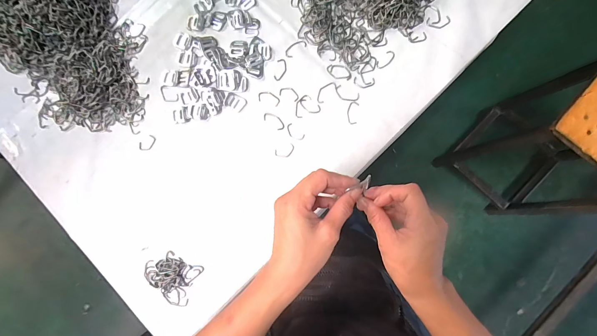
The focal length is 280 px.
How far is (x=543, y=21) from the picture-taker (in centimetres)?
117.0

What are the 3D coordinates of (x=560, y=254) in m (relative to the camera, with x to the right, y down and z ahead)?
(1.084, 0.357, 1.168)

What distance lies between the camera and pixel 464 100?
4.112 ft

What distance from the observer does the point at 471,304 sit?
1.183m

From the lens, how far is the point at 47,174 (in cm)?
46.7

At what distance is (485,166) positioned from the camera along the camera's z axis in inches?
47.21

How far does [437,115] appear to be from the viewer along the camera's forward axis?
1234mm

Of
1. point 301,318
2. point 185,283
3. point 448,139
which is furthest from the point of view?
point 448,139

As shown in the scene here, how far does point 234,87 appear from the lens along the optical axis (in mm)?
461

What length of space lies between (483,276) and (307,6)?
4.141 feet

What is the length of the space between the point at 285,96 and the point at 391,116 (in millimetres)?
171

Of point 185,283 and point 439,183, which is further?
point 439,183

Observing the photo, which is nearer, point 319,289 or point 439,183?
point 319,289

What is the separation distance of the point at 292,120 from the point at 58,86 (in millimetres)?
400

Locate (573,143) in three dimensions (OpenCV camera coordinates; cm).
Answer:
(56.1, -5.0, 57.6)

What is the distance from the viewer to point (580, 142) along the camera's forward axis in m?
0.573

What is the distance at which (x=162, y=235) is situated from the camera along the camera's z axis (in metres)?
0.447

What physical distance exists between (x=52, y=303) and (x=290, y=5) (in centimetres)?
149.4

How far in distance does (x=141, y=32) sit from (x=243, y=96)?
0.215 m

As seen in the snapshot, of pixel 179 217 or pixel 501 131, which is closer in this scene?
pixel 179 217

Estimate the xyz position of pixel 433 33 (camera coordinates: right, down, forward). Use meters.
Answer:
(0.215, -0.213, 0.450)

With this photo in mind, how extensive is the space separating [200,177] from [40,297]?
1.273 metres

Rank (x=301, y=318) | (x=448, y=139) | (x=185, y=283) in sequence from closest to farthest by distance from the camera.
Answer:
1. (x=301, y=318)
2. (x=185, y=283)
3. (x=448, y=139)
